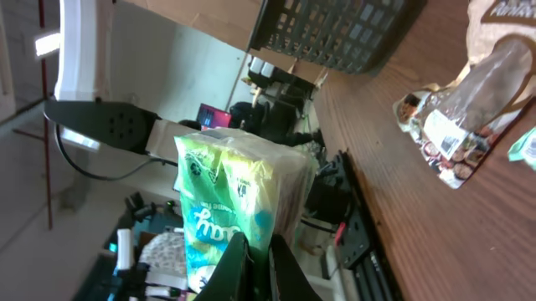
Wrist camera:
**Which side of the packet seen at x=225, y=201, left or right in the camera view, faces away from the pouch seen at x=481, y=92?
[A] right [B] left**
B

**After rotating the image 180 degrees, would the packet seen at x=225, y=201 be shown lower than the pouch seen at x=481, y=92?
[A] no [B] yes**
A

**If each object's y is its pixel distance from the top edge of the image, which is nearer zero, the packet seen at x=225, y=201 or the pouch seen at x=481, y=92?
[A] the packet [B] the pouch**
B

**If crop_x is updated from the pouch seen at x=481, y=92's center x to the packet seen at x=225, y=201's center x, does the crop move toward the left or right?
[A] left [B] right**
A

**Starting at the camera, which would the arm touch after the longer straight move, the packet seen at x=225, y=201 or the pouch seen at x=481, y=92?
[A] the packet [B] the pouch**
B

